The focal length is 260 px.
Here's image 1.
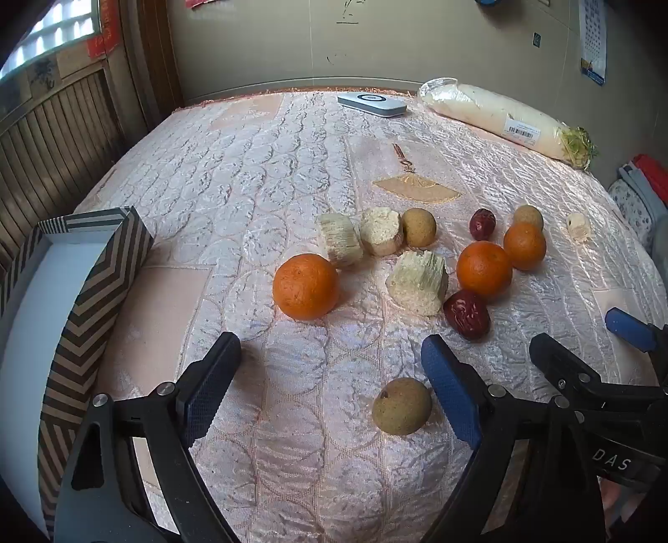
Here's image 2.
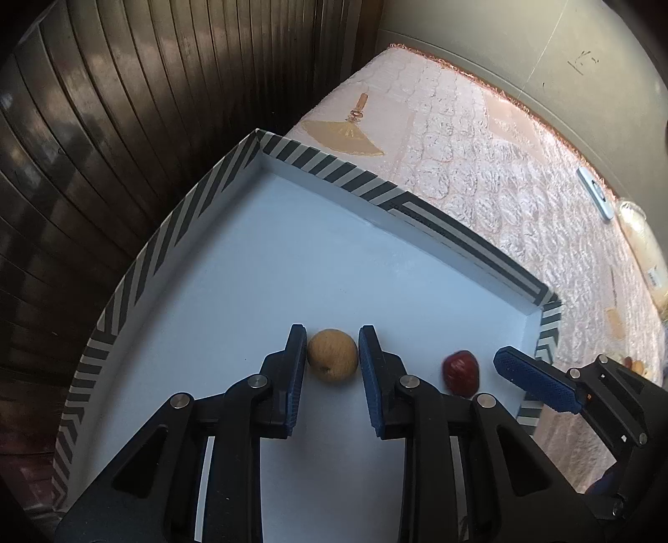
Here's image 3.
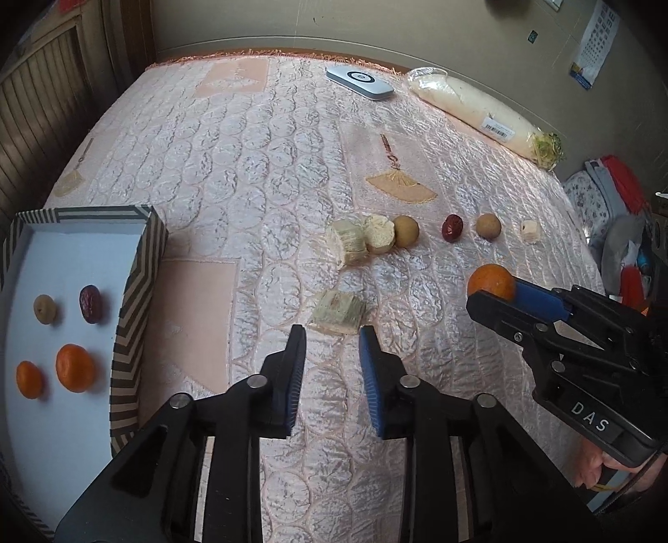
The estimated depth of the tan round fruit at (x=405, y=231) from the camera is 19.0 cm.
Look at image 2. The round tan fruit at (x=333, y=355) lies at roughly 11.2 cm from the camera.
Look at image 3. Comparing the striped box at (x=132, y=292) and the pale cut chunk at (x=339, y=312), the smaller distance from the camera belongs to the striped box.
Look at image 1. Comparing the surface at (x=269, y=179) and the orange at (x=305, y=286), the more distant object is the surface at (x=269, y=179).
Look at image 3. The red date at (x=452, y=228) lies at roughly 20.8 cm from the camera.
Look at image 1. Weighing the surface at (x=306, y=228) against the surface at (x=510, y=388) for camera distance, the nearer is the surface at (x=510, y=388).
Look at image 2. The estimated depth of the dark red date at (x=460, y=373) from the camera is 11.3 cm.
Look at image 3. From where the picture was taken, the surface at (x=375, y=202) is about 21.9 cm away.
